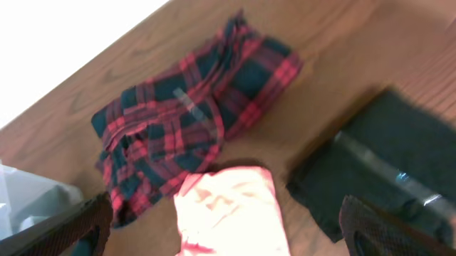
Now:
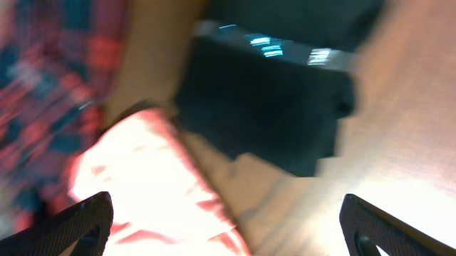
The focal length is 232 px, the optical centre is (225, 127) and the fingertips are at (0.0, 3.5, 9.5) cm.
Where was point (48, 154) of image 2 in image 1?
[172, 163]
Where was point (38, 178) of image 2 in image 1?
[151, 175]
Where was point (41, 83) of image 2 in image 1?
[198, 112]
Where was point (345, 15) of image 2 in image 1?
out of view
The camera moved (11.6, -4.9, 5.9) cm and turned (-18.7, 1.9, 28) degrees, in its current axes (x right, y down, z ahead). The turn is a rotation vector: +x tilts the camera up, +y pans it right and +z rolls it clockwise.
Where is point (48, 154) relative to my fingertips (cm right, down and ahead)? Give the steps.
Same point in image 1: (172, 163)
Lens distortion: small
Corrected for the turn = (172, 163) rotated by (18.7, -1.9, -28) degrees = (170, 112)
Parallax in x = 170 - 48 = 122 px
Pixels from centre = 170 - 225 = -55 px
Depth = (focal length * move right - pixels from centre * move ahead) / parallax = (232 * 11.6 - (-55) * 5.9) / 122 = (2691.2 - (-324.5)) / 122 = 3015.7 / 122 = 24.7 cm
Right of the camera ≈ -19.1 cm
Down from the camera ≈ 3.0 cm
From the fingertips = (right, down, depth) - fingertips = (-19.1, 3.0, 24.7) - (0.0, 3.5, 9.5) = (-19.1, -0.5, 15.2) cm
Between the fingers? no
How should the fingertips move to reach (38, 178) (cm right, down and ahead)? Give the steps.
Same point in image 1: (151, 175)
Lens distortion: small
Corrected for the turn = (151, 175) rotated by (18.7, -1.9, -28) degrees = (158, 132)
Parallax in x = 158 - 38 = 120 px
Pixels from centre = 158 - 225 = -67 px
Depth = (focal length * move right - pixels from centre * move ahead) / parallax = (232 * 11.6 - (-67) * 5.9) / 120 = (2691.2 - (-395.3)) / 120 = 3086.5 / 120 = 25.7 cm
Right of the camera ≈ -21.0 cm
Down from the camera ≈ 5.8 cm
From the fingertips = (right, down, depth) - fingertips = (-21.0, 5.8, 25.7) - (0.0, 3.5, 9.5) = (-21.0, 2.3, 16.2) cm
Between the fingers? no
